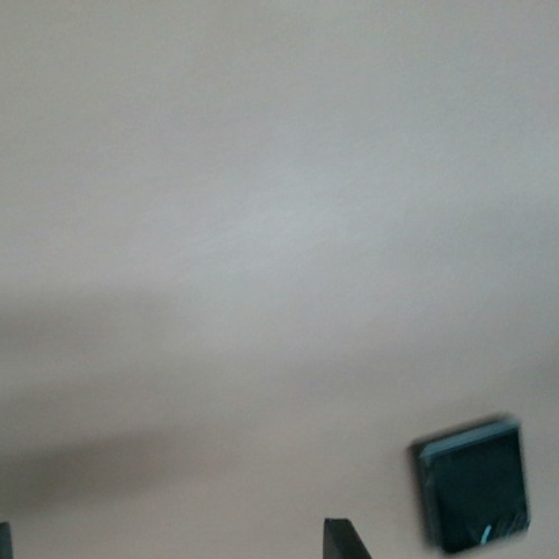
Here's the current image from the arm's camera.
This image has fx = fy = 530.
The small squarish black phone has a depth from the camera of 34.6 centimeters.
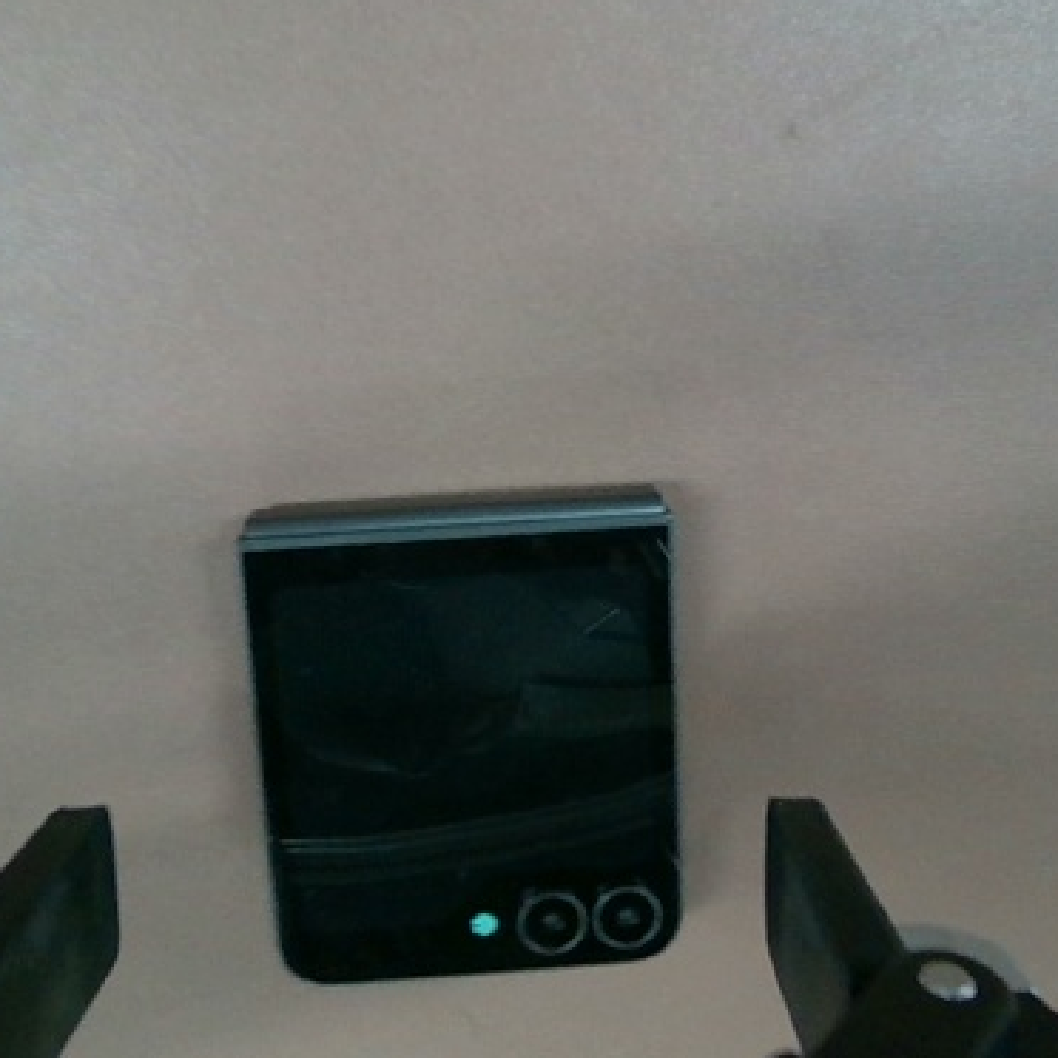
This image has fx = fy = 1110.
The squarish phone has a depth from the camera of 18.6 centimeters.
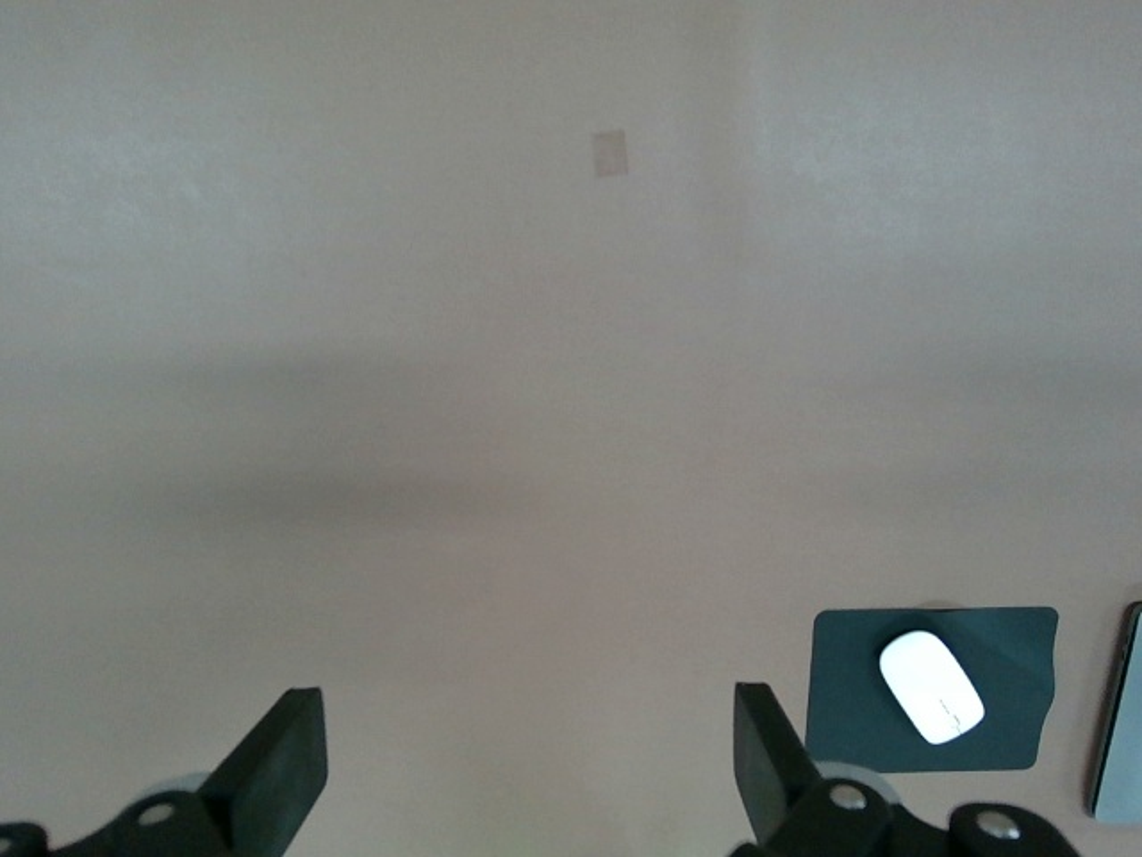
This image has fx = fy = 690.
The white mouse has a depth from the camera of 56.4 centimeters.
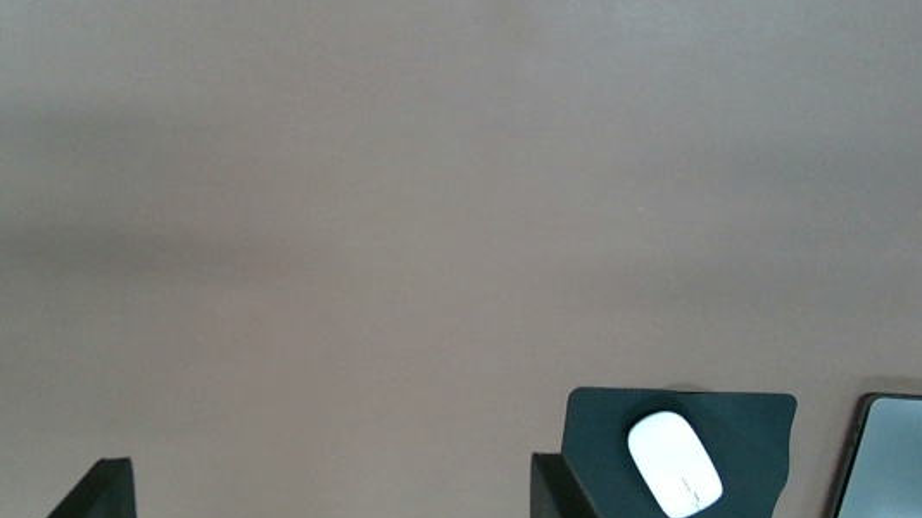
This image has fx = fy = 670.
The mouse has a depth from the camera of 57.1 centimeters.
